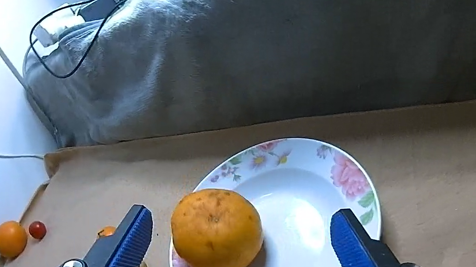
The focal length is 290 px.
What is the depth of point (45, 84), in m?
0.427
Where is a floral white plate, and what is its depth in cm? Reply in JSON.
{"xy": [297, 183], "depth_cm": 25.2}
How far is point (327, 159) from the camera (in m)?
0.237
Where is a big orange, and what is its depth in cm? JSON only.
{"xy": [215, 224], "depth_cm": 19.9}
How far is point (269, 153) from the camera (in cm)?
27.5
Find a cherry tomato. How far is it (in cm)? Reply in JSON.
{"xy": [36, 229], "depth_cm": 37.5}
